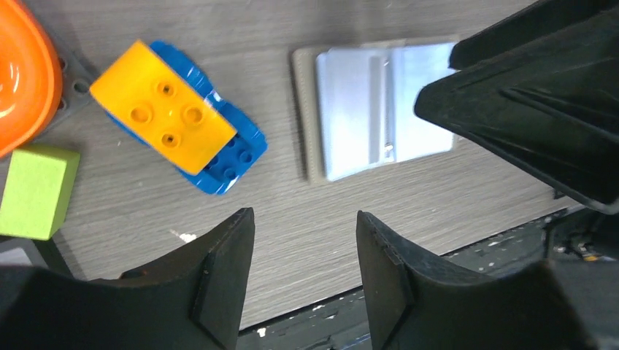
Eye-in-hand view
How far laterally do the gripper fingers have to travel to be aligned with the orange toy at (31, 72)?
Left by 13.9 cm.
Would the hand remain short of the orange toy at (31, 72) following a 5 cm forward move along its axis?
Yes.
